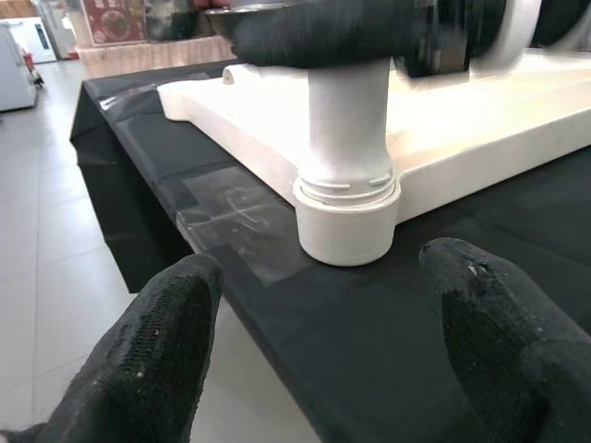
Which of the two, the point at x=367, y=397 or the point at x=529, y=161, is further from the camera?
The point at x=529, y=161
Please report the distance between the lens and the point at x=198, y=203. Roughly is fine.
12 inches
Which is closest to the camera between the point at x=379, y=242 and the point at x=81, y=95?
The point at x=379, y=242
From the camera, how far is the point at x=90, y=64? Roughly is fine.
42 inches
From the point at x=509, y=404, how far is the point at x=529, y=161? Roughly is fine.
11 inches
